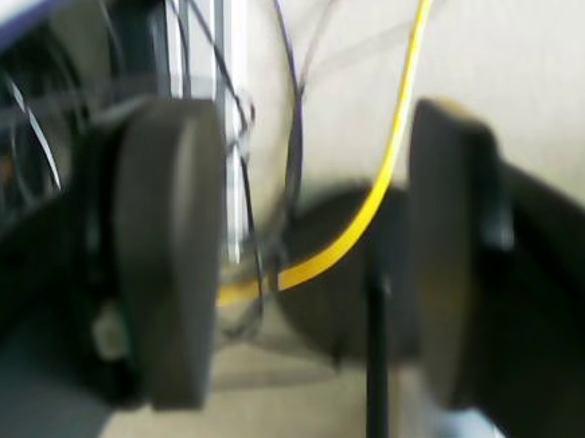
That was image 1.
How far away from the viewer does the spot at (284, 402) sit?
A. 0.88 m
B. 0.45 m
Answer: A. 0.88 m
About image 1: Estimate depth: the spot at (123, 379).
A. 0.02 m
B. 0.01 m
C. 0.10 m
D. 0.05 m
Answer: C. 0.10 m
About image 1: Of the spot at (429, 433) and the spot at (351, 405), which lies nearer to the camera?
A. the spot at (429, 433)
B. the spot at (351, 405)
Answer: A. the spot at (429, 433)
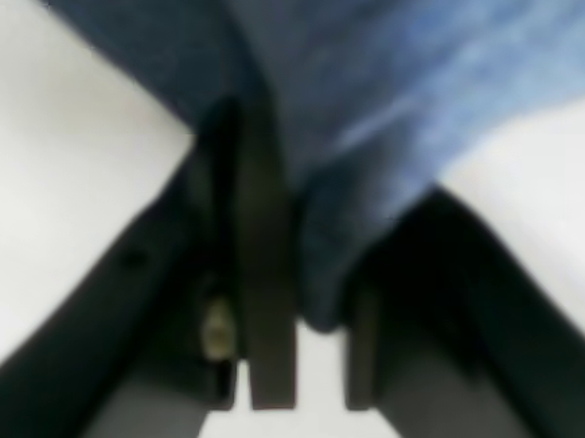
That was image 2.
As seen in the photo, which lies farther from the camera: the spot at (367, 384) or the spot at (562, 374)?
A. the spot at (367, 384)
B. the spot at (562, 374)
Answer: A. the spot at (367, 384)
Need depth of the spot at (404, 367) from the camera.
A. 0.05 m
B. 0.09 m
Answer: B. 0.09 m
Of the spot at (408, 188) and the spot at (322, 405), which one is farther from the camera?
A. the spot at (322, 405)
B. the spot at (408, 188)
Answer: A. the spot at (322, 405)
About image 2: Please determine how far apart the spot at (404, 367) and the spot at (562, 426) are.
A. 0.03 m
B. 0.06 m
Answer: A. 0.03 m
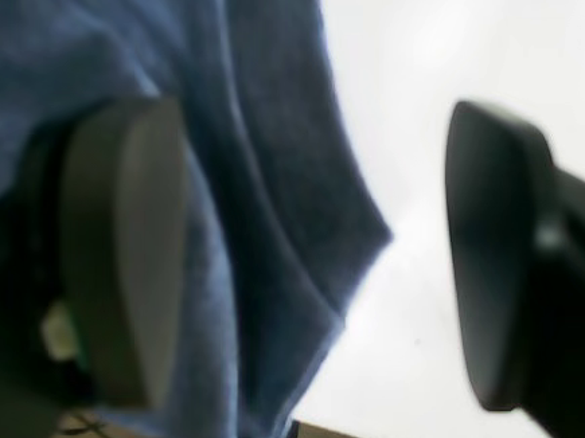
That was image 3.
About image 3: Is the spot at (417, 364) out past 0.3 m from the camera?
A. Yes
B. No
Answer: B. No
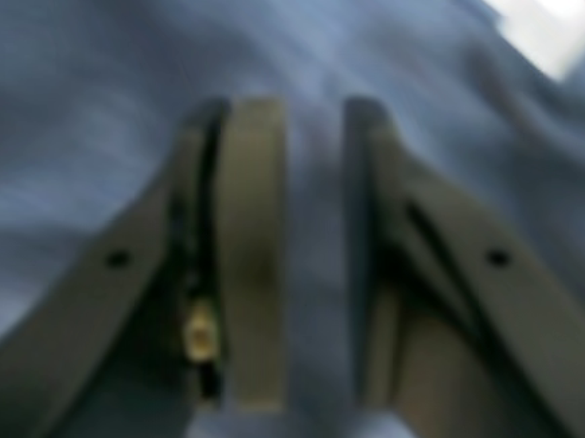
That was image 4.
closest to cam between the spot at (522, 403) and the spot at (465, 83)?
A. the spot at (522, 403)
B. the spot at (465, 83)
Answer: A. the spot at (522, 403)
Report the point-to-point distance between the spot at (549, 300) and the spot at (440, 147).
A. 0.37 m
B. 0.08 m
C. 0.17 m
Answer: B. 0.08 m
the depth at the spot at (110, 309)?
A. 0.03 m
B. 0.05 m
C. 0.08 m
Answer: C. 0.08 m
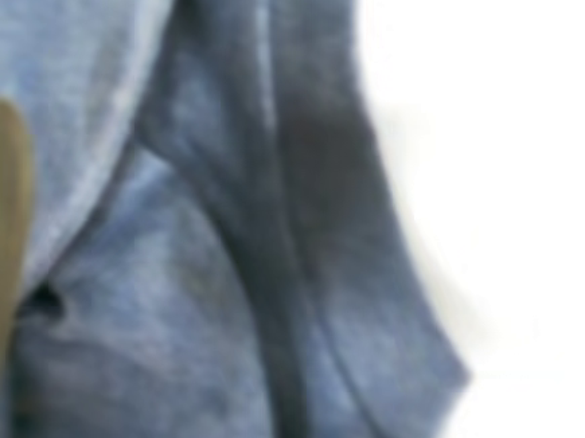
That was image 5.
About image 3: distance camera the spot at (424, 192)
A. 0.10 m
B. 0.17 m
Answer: B. 0.17 m
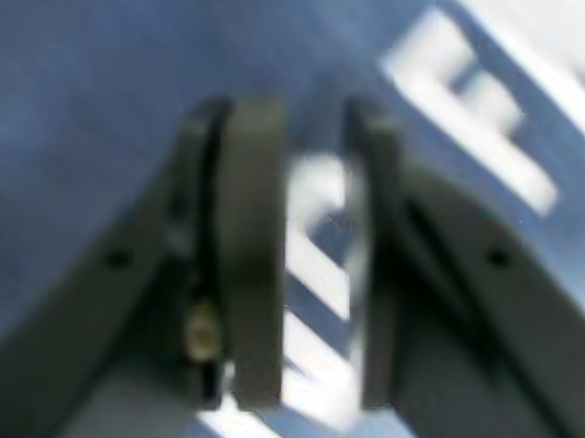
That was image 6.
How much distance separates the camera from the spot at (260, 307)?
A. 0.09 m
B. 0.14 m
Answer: A. 0.09 m
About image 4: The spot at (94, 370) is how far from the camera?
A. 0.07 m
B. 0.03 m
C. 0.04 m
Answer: A. 0.07 m
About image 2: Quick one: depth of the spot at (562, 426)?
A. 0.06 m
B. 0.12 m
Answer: A. 0.06 m
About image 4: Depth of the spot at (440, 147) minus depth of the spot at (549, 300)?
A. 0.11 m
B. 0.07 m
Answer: B. 0.07 m
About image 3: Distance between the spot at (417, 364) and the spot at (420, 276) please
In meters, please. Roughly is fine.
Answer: 0.02 m
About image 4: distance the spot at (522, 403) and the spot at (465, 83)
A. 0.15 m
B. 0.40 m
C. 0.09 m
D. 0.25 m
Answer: C. 0.09 m
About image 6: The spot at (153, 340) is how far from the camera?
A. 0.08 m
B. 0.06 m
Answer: A. 0.08 m
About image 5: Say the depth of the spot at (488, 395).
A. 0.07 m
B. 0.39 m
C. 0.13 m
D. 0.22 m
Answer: C. 0.13 m
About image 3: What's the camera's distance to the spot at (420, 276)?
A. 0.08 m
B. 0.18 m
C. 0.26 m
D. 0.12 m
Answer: B. 0.18 m
